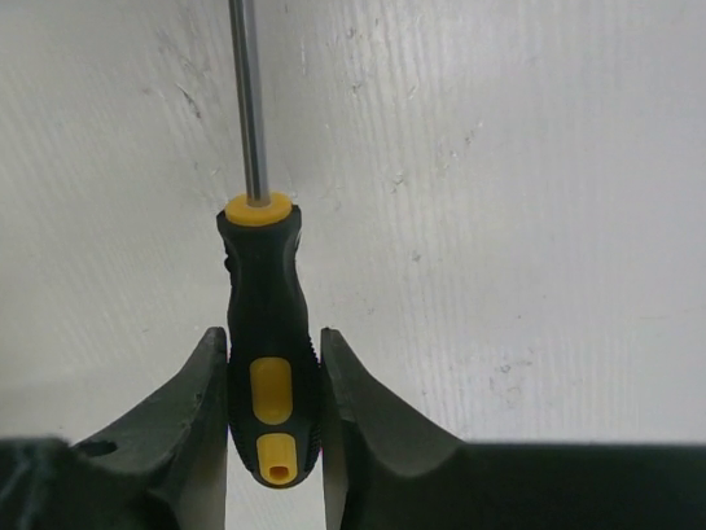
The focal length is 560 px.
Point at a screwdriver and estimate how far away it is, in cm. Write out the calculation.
Position in the image: (272, 372)
Opposite edges: (217, 222), (300, 217)
Size in pixels = √((300 − 217)² + (222 − 217)²) = 83 px
True size ≈ 1.8 cm
Distance from the camera = focal length × true size ÷ size in pixels = 560 × 1.8 ÷ 83 = 12.1 cm
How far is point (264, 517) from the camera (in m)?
0.321
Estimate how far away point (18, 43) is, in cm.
19.4
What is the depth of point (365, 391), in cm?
9.7
